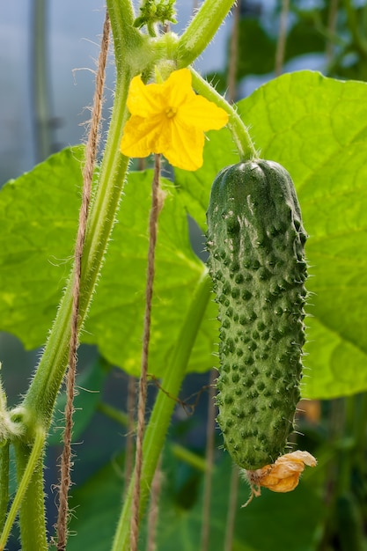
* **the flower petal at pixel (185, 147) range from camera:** 39.5 centimetres
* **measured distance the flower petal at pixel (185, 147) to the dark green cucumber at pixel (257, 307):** 6.3 centimetres
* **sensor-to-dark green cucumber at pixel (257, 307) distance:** 41.1 centimetres
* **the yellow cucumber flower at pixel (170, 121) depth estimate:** 39.4 centimetres
